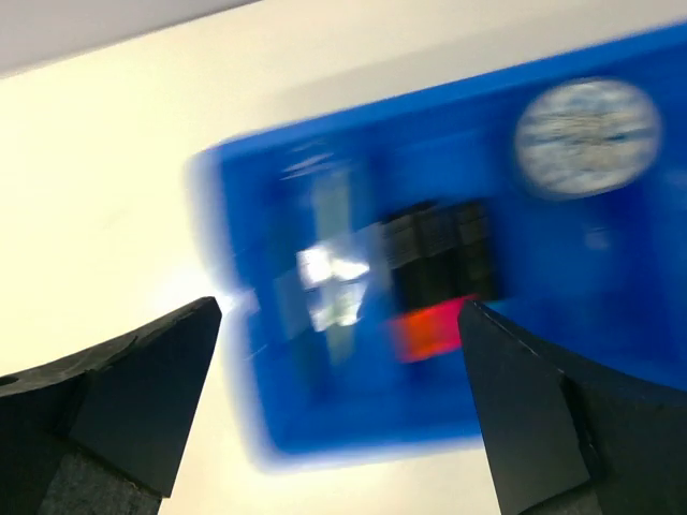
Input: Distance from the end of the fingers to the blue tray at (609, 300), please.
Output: approximately 8.9 in
